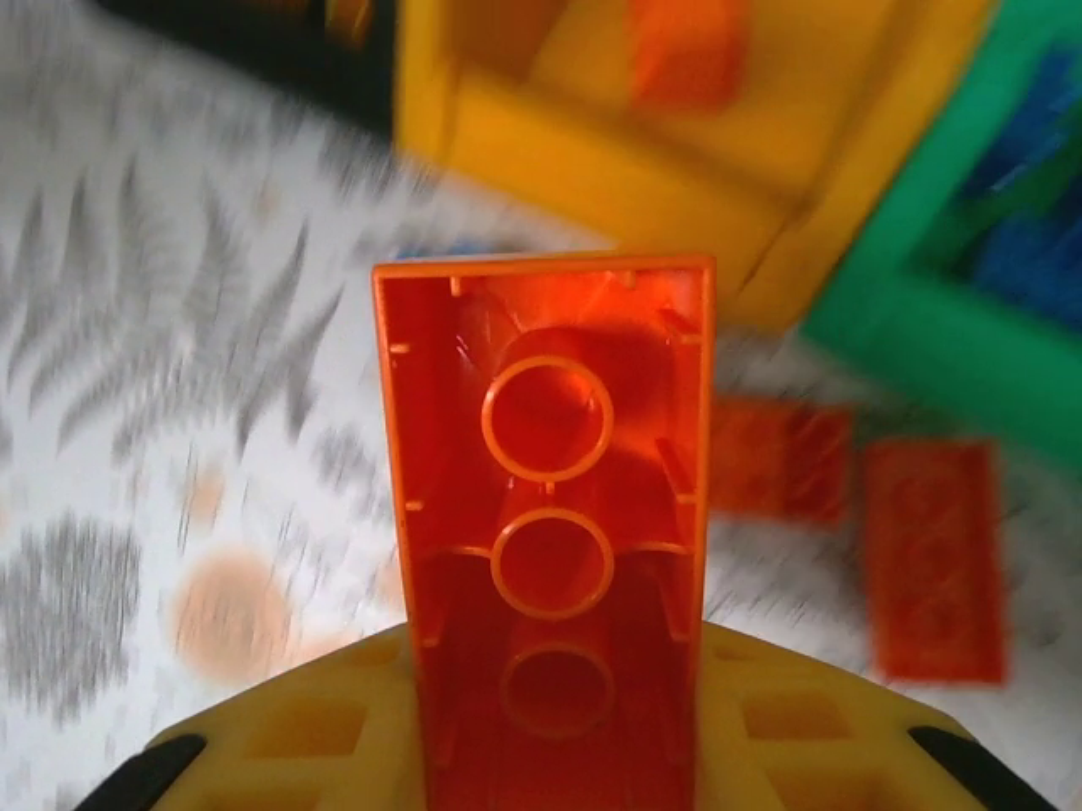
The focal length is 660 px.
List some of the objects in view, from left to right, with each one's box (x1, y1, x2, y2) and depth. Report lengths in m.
- yellow plastic bin: [396, 0, 994, 331], 0.169 m
- green plastic bin: [801, 0, 1082, 470], 0.152 m
- blue lego brick: [964, 47, 1082, 196], 0.163 m
- blue lego brick: [972, 216, 1082, 329], 0.171 m

